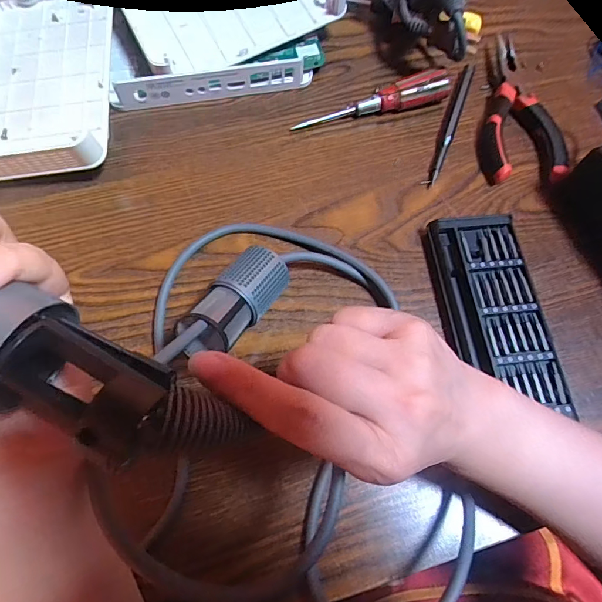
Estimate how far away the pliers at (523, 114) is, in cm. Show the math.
Edge pixels: (499, 35), (506, 179)
Actual size across the line of sight ≈ 12.4 cm
Apparent size = √((506 - 499)² + (179 - 35)²) = 144 px
Focal length ≈ 430 px
Distance from the camera = focal length · actual size / apparent size = 430 · 12.4 / 144 = 37.0 cm
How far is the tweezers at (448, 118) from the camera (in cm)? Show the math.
Edge pixels: (470, 64), (428, 187)
Actual size across the line of sight ≈ 11.1 cm
Apparent size = √((470 - 428)² + (187 - 64)²) = 130 px
Distance from the camera = focal length · actual size / apparent size = 430 · 11.1 / 130 = 36.7 cm
